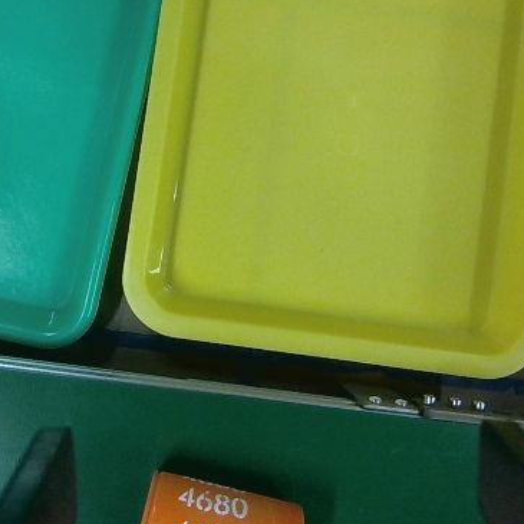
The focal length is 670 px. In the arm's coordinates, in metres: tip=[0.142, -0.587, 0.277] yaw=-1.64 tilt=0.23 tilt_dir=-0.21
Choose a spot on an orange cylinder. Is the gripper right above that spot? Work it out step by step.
Orange cylinder: at (188, 510)
Spot straight below the gripper: (231, 341)
Error right in the image ≈ -0.027 m
Error up in the image ≈ -0.080 m
Image right, in the arm's axes = (cos(yaw), sin(yaw)) = (cos(-1.64), sin(-1.64)) = (-0.069, -0.998)
Image up, in the arm's axes = (-sin(yaw), cos(yaw)) = (0.998, -0.069)
Move = error right × image right + error up × image up = -0.027 × (-0.069, -0.998) + (-0.080) × (0.998, -0.069) = (-0.078, 0.032) m
Target = tip + move = (0.142, -0.587) + (-0.078, 0.032) = (0.064, -0.555) m
Length of the move = √((-0.078)² + 0.032²) = 0.084 m
Lined up (within 0.02 m)? 0.084 ≥ 0.02, so no
